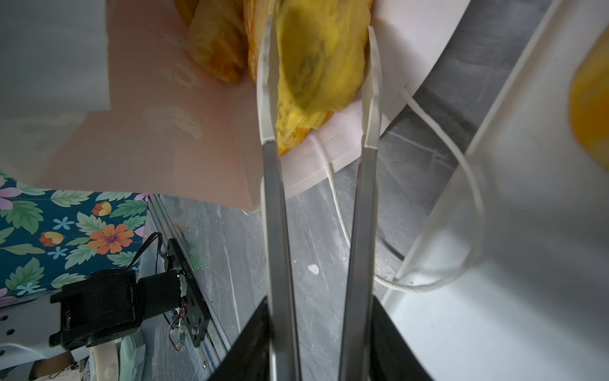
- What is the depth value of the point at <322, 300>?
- approx. 19.5 cm
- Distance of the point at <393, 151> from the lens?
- approx. 15.3 cm
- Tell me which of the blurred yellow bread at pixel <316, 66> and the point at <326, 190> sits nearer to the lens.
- the blurred yellow bread at pixel <316, 66>
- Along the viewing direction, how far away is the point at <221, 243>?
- approx. 32.1 cm
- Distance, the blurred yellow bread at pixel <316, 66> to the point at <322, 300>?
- approx. 17.9 cm
